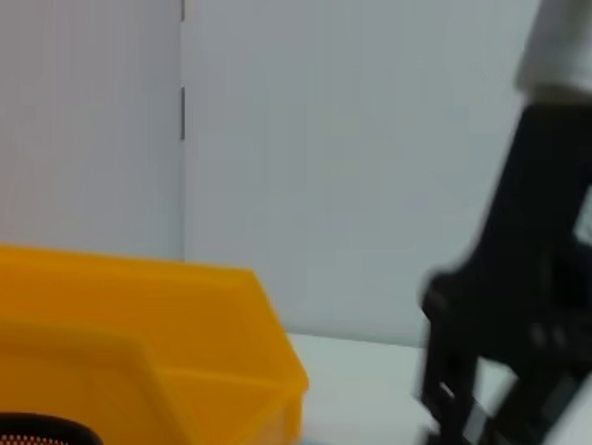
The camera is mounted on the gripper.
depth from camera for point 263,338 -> 22.3 inches.
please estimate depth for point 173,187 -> Approximately 35.6 inches.
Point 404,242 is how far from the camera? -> It's about 33.8 inches away.
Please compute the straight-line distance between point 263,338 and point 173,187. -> approx 14.2 inches
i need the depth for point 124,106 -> Point 124,106 sits about 31.9 inches away.
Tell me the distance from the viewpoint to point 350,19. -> Maybe 33.2 inches.
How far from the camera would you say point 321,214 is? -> The depth is 34.6 inches.
